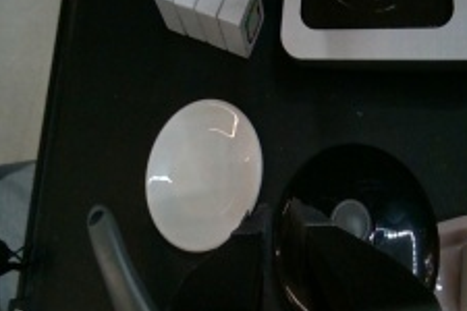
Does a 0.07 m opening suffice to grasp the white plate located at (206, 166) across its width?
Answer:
No.
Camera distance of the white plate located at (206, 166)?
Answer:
Roughly 0.276 m.
